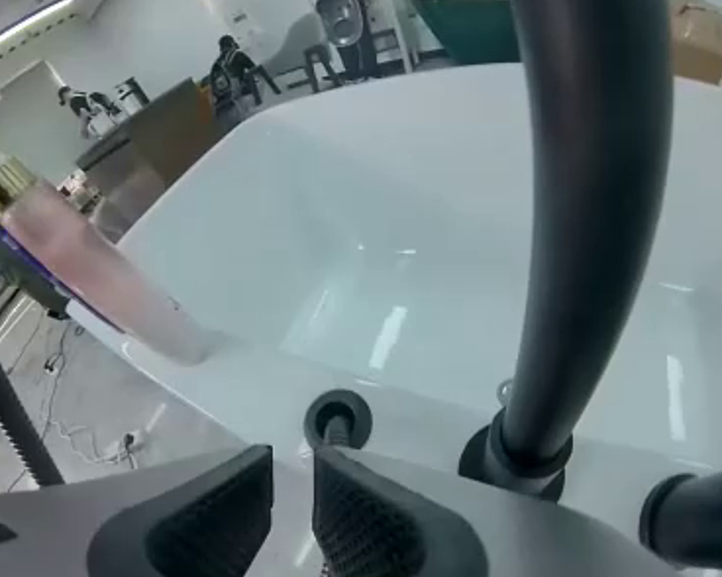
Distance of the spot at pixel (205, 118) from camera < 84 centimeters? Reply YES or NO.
NO
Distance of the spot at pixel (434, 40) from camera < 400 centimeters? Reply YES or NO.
YES
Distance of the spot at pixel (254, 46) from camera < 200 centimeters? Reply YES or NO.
NO
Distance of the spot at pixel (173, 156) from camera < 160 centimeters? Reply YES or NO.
YES
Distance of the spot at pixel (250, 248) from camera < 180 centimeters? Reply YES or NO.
YES
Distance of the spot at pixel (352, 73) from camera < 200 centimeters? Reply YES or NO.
NO
